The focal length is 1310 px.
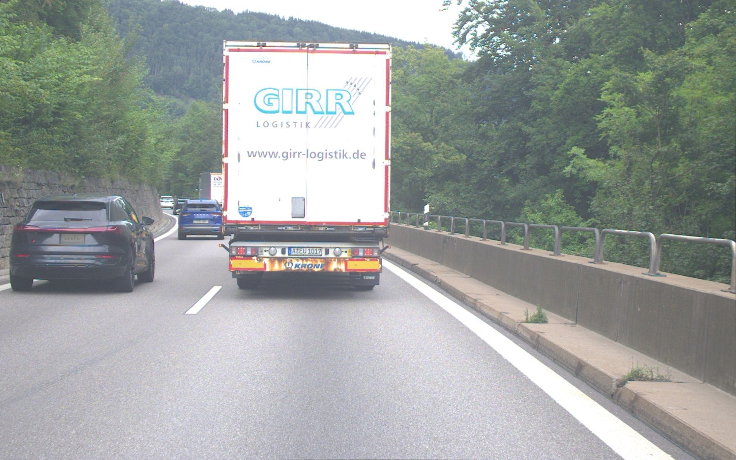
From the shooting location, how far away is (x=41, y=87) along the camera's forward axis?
89.1ft

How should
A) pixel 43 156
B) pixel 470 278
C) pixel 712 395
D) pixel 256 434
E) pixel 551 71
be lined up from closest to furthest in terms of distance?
pixel 256 434, pixel 712 395, pixel 470 278, pixel 43 156, pixel 551 71

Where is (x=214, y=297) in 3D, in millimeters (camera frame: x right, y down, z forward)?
(-2386, 1128, 20719)

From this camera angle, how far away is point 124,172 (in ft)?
160

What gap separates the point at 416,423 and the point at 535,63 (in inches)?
1952

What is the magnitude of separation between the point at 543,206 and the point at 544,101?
4.53 m

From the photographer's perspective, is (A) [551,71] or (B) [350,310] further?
(A) [551,71]

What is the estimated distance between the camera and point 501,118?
199 ft

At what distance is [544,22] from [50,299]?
142 ft

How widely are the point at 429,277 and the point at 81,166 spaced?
15.6m

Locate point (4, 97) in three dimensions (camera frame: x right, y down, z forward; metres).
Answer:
(-7.27, -2.57, 26.46)

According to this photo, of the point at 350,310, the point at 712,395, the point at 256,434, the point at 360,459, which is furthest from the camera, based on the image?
the point at 350,310

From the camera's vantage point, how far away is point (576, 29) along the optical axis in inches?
2220

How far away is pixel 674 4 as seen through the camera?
4905 cm

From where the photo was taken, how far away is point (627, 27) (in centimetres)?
5289

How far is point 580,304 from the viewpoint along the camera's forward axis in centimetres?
1564

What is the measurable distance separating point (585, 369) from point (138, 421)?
4.38 m

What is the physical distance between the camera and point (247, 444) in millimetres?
8378

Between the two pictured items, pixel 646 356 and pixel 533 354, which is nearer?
pixel 646 356

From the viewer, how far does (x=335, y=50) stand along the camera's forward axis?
19221 mm

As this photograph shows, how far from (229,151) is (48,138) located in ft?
51.0

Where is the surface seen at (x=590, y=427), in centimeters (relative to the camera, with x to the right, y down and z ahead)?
(156, 139, 910)

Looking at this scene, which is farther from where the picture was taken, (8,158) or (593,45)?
(593,45)
